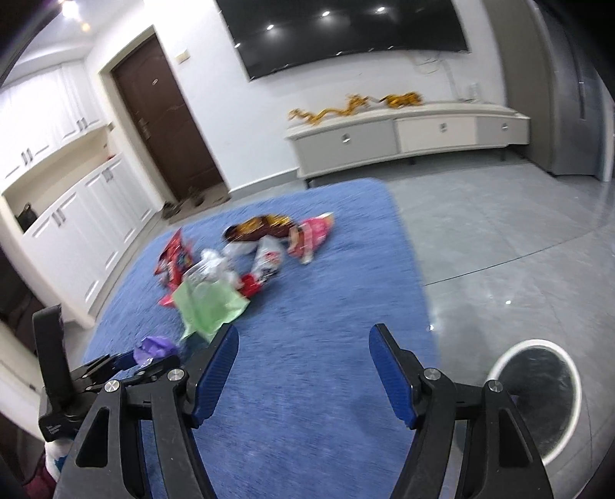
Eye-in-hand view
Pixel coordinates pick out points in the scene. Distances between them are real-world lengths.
(1) Tell me the distance between the spot at pixel (x=447, y=248) and the spot at pixel (x=251, y=149).
Solution: Going straight from the spot at pixel (x=447, y=248) to the spot at pixel (x=251, y=149) covers 139 cm.
(2) what depth is the spot at pixel (x=251, y=149) at
Solution: The depth of the spot at pixel (x=251, y=149) is 149 cm.
(3) Determine whether the spot at pixel (x=434, y=192) is located at a distance greater than 140 cm from the camera. Return a boolean.
Solution: False
(4) Range to the spot at pixel (x=182, y=220)?
Solution: Relative to the camera, the spot at pixel (x=182, y=220) sits at a depth of 194 cm.
(5) how much farther is the spot at pixel (x=396, y=164) compared to the spot at pixel (x=447, y=248)
Solution: The difference in camera distance, the spot at pixel (x=396, y=164) minus the spot at pixel (x=447, y=248), is 62 cm.
(6) Roughly how far is the spot at pixel (x=376, y=221) from the spot at pixel (x=396, y=164) in the actual scene?
Solution: The 3D distance between the spot at pixel (x=376, y=221) and the spot at pixel (x=396, y=164) comes to 143 cm.
(7) Give me the range from the camera to the spot at pixel (x=376, y=221).
Solution: The spot at pixel (x=376, y=221) sits 30 cm from the camera.
